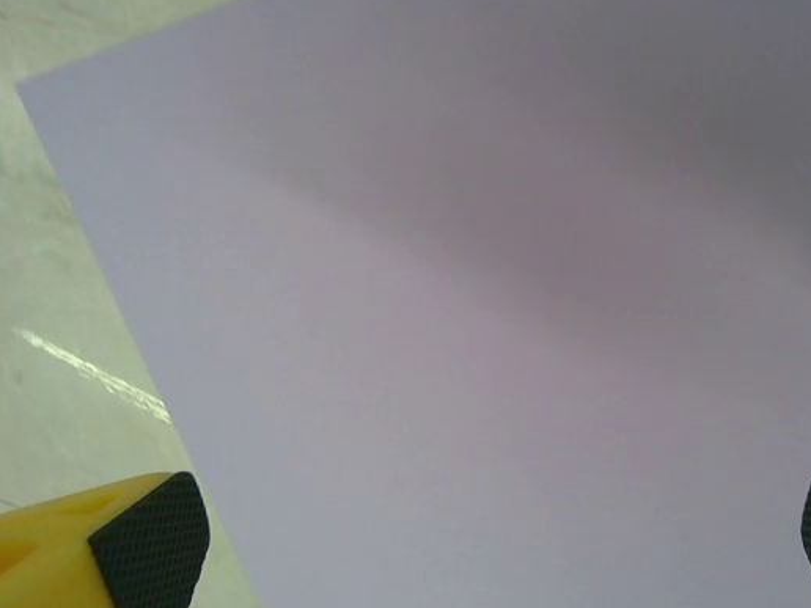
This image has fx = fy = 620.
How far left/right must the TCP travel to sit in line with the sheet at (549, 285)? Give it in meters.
Right by 0.010 meters

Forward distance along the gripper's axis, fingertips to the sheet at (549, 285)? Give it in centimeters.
Approximately 5.3 centimeters

